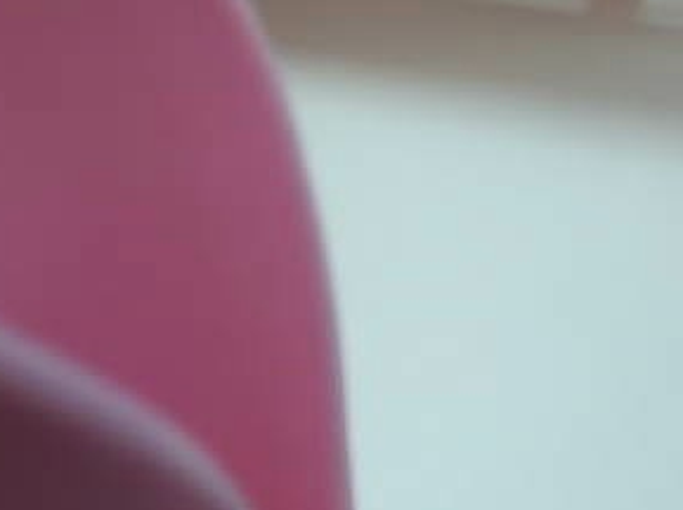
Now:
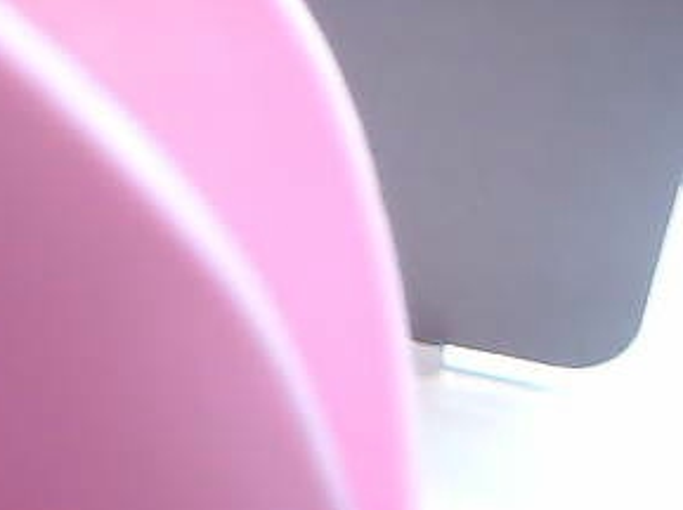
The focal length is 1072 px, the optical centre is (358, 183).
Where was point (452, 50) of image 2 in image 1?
out of view
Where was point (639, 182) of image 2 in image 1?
out of view
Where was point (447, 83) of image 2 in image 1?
out of view
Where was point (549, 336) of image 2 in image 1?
out of view
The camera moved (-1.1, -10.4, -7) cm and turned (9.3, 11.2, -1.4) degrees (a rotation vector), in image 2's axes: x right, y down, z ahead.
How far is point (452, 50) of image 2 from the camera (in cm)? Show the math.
In image 1: out of view, so can't triangulate
Depth by eye ~ 46.5 cm
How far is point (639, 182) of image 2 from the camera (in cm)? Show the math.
In image 1: out of view, so can't triangulate
Depth by eye ~ 47.9 cm
